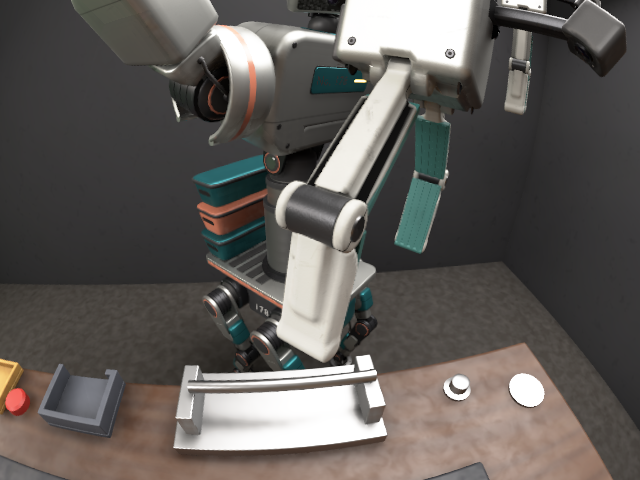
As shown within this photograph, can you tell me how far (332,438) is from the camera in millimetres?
328

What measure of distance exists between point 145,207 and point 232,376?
1.374 meters

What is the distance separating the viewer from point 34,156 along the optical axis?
120.6 cm

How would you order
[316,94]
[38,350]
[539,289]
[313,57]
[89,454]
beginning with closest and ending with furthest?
[89,454] → [313,57] → [316,94] → [38,350] → [539,289]

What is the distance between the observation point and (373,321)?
113.5 centimetres

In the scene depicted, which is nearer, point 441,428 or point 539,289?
point 441,428

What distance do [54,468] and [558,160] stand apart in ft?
7.149

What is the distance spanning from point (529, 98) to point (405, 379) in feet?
5.866

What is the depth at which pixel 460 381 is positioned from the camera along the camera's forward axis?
389 millimetres

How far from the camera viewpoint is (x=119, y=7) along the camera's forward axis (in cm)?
23.7

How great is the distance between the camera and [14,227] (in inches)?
53.74

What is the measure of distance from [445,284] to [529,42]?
5.457 feet

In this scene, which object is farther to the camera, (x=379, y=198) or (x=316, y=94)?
(x=379, y=198)

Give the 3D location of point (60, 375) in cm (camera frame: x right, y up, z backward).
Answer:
(-39.3, -20.5, -34.1)

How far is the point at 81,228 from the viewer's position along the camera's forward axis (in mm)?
1464

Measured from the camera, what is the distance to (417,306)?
5.319 ft

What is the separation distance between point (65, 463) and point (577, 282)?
2.017 m

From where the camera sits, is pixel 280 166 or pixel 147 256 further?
pixel 147 256

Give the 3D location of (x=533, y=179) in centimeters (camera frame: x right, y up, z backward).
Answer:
(130.8, 37.1, -163.3)

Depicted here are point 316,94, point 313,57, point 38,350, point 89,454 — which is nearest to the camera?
point 89,454

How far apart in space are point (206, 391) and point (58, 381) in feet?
0.870

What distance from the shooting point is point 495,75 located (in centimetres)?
135.5

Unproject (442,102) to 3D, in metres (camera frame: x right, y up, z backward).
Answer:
(0.066, 0.074, -0.153)
